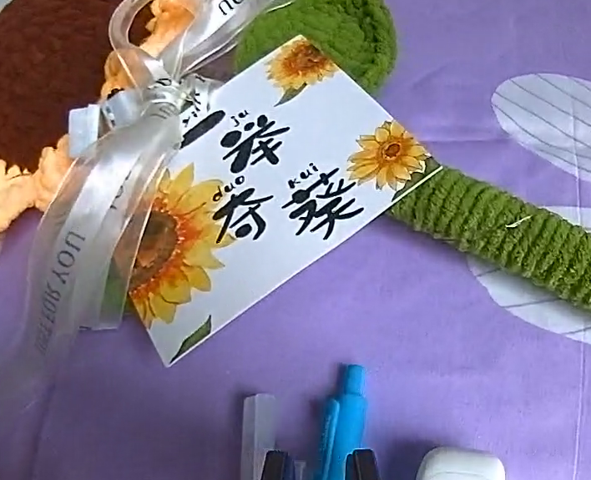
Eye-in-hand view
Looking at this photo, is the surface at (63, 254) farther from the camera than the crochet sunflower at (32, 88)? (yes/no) No
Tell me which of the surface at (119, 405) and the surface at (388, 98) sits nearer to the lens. The surface at (119, 405)
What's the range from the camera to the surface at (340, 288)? 7.0 in
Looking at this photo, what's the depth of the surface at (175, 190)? 7.3 in
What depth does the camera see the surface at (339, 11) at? 9.3 in
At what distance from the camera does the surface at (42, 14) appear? 8.6 in
